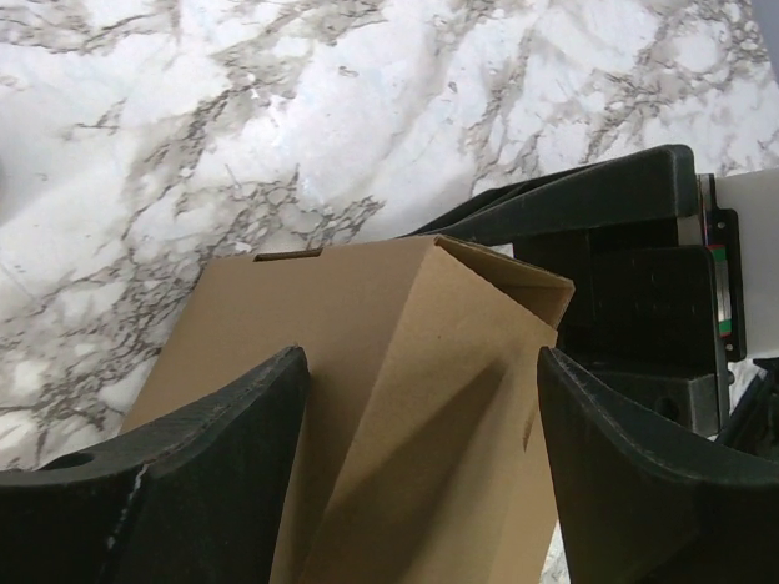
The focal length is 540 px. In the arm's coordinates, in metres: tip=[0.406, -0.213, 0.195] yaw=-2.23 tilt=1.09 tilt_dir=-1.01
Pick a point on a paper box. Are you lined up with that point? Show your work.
Paper box: at (421, 316)
Where the gripper would land if it went straight down: (420, 358)
Error right in the image ≈ -0.007 m
Error up in the image ≈ 0.011 m
Image right, in the arm's axes = (cos(yaw), sin(yaw)) = (cos(-2.23), sin(-2.23)) = (-0.612, -0.790)
Image up, in the arm's axes = (-sin(yaw), cos(yaw)) = (0.790, -0.612)
Move = error right × image right + error up × image up = -0.007 × (-0.612, -0.790) + 0.011 × (0.790, -0.612) = (0.013, -0.001) m
Goal = tip + move = (0.406, -0.213) + (0.013, -0.001) = (0.419, -0.214) m
Distance to move = √(0.013² + (-0.001)²) = 0.013 m
Lined up (within 0.02 m)? 0.013 < 0.02, so yes
